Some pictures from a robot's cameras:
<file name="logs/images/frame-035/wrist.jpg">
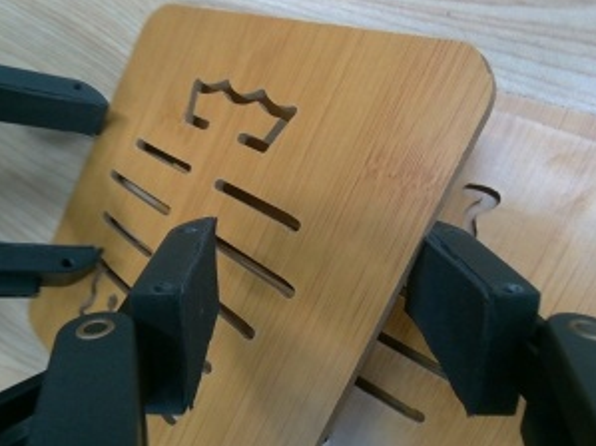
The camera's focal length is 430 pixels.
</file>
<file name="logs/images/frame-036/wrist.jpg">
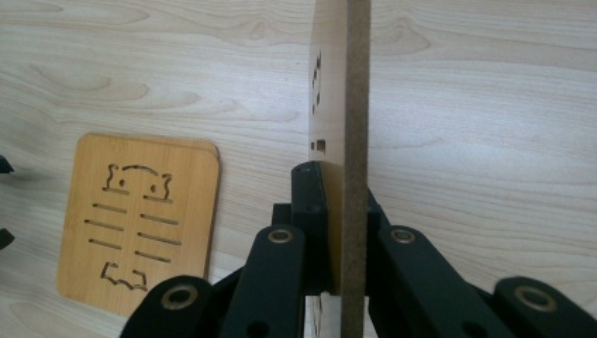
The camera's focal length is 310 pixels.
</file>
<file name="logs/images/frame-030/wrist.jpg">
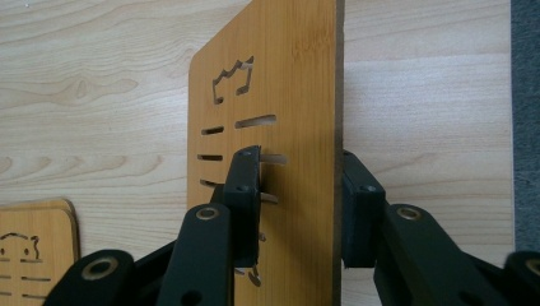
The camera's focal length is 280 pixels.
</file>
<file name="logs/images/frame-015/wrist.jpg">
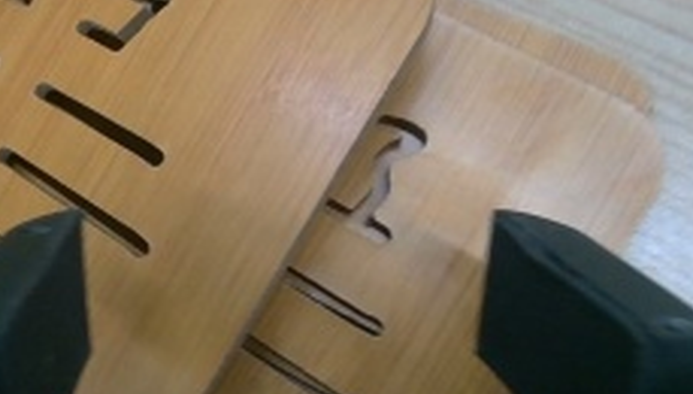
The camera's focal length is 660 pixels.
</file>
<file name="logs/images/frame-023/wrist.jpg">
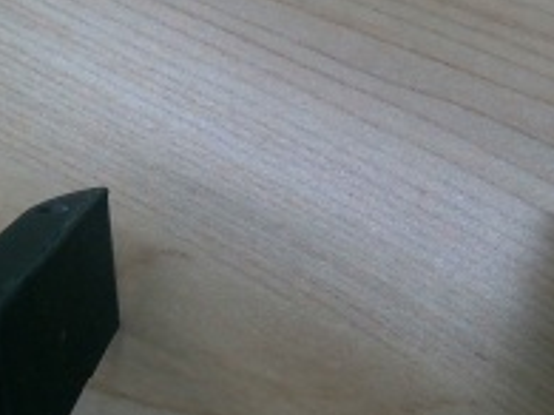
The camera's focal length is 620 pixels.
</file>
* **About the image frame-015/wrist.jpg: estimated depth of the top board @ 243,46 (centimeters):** 11.3
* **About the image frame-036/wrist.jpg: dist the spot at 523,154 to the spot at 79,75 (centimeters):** 35.8
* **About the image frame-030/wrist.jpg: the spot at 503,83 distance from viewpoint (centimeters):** 14.0
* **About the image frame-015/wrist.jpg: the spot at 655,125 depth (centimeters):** 13.4
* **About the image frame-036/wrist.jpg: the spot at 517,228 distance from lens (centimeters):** 18.5
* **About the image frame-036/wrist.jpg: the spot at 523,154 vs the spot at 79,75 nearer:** spot at 523,154
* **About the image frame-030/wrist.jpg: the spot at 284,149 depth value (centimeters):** 8.8
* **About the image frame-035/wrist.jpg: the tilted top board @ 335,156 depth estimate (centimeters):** 9.8
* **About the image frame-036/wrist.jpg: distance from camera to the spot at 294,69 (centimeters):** 22.5
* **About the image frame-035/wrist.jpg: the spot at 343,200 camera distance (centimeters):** 9.6
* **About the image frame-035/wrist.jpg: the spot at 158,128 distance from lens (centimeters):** 15.3
